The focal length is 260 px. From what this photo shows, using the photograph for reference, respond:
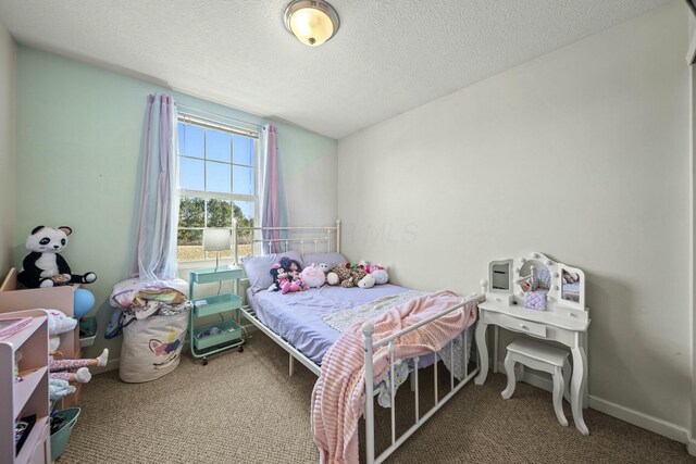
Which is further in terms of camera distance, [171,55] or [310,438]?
[171,55]

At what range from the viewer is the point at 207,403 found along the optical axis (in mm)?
1787

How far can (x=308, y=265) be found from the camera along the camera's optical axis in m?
3.12

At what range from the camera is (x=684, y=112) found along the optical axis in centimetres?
145

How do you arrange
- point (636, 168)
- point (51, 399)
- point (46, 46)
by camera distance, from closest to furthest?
point (51, 399) → point (636, 168) → point (46, 46)

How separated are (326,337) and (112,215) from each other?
83.8 inches

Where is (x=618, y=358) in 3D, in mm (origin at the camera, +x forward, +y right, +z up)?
(1666, 1760, -822)

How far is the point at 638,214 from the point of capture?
159 cm

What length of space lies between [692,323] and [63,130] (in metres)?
4.39

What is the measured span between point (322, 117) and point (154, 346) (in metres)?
2.78

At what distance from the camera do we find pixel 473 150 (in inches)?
91.3

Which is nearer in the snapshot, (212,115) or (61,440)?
(61,440)

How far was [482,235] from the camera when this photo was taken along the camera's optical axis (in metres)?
2.27

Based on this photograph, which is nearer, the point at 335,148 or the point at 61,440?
the point at 61,440

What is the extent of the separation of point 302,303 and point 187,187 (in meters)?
1.73

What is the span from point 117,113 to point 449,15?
2704 millimetres

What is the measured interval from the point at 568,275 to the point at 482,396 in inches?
42.0

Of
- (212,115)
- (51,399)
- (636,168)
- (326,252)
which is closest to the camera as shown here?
(51,399)

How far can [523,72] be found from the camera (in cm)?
203

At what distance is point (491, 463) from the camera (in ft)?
4.41

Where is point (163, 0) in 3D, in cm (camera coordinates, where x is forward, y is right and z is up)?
(148, -107, 134)

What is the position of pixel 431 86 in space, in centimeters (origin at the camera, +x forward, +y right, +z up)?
(237, 77, 135)

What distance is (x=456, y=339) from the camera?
1.96 meters
